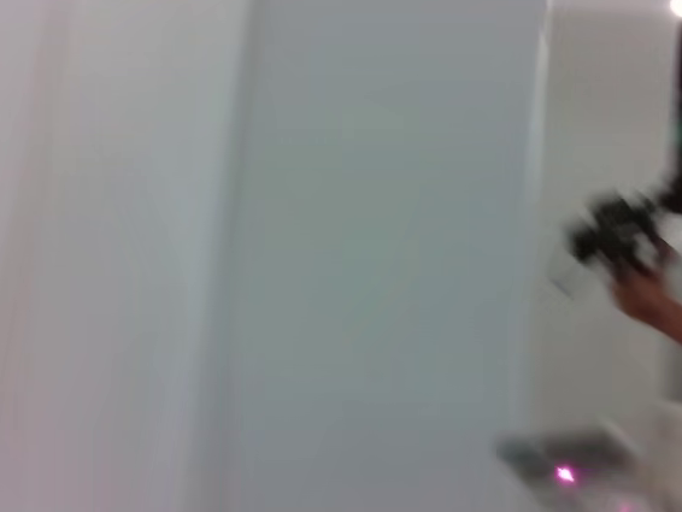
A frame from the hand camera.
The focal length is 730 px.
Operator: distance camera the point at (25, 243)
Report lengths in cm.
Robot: 60.2
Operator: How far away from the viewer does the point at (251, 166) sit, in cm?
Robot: 95.3
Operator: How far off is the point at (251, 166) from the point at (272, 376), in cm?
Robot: 27.2
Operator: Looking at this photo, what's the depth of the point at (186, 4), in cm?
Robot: 83.3
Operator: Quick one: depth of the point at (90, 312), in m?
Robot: 0.702
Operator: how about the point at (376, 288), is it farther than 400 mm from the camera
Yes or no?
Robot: Yes.
